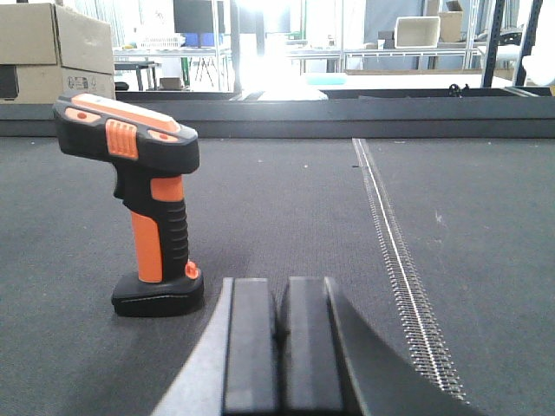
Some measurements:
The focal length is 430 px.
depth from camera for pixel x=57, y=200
64.4 cm
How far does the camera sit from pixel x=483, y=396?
28.8 cm
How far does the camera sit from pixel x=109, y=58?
121.8 cm
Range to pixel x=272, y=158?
83.0 cm
